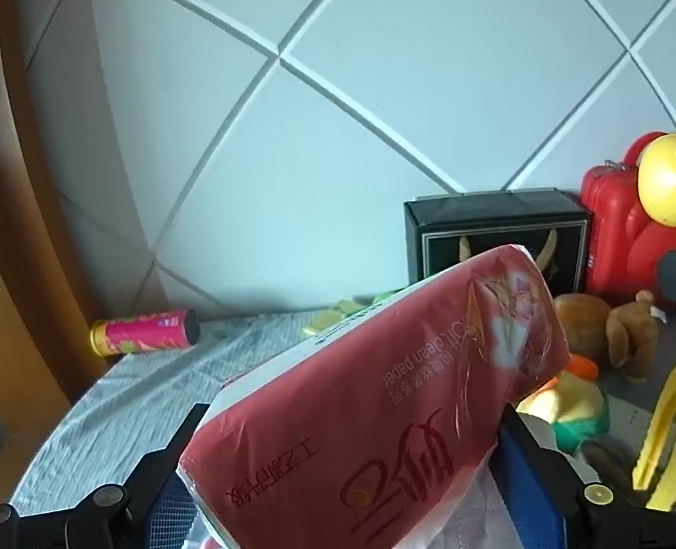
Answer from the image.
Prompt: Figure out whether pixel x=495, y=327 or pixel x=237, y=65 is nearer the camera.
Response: pixel x=495, y=327

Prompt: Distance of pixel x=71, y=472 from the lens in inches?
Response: approximately 17.8 inches

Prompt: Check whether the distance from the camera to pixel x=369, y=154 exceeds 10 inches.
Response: yep

